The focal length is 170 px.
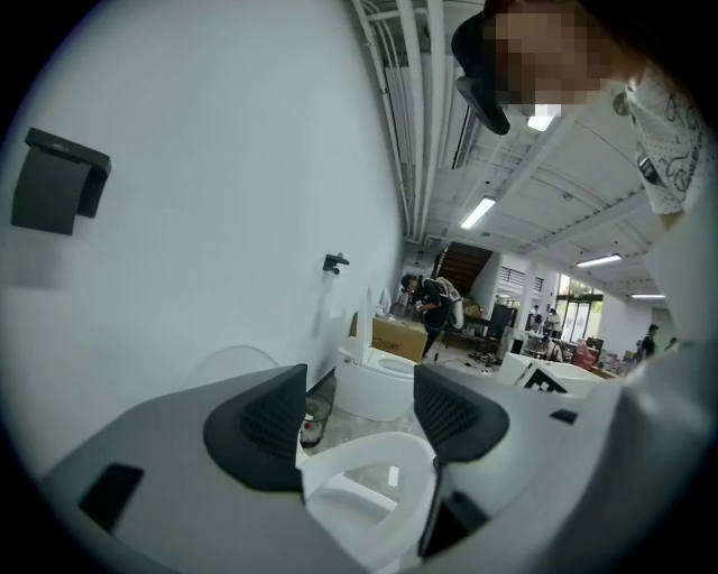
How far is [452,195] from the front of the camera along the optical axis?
2.579m

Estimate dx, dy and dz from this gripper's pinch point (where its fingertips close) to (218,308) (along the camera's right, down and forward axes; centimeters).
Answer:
(-44.9, 1.6, 32.6)

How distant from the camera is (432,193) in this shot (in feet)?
8.970

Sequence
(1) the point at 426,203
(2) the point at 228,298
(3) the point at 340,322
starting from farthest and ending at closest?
(1) the point at 426,203 > (3) the point at 340,322 > (2) the point at 228,298

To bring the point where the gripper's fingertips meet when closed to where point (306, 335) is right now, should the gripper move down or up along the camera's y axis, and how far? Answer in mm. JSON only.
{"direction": "down", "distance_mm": 250}

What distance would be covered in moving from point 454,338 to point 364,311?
3.810 m

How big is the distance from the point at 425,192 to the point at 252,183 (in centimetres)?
243.5

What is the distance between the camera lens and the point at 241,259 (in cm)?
48.7

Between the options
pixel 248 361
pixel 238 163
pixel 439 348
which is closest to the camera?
pixel 248 361

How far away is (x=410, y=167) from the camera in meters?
1.884

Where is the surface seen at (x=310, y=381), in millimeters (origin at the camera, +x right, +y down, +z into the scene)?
(-381, 729, 1169)

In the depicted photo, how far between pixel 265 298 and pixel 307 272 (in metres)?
0.289

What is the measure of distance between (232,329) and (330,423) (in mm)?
965

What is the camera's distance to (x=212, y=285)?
0.405 m

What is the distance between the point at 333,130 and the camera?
69.3 centimetres

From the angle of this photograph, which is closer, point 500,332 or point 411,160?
point 411,160

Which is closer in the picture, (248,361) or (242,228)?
(248,361)

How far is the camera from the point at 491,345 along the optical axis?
141.71 inches

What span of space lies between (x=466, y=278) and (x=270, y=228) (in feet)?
18.102

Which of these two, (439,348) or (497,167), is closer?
(497,167)

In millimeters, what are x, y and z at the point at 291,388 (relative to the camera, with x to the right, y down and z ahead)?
(-35, 52, 76)

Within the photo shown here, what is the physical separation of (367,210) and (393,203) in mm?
1171

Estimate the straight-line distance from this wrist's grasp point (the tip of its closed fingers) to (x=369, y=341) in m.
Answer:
1.396

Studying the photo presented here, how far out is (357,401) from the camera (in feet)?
3.649

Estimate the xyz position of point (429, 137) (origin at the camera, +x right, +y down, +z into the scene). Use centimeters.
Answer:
(69.0, -149.9, 130.2)

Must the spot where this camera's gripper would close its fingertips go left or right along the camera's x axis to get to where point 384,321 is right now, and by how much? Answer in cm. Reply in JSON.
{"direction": "right", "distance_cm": 24.9}

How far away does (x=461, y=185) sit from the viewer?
224.0cm
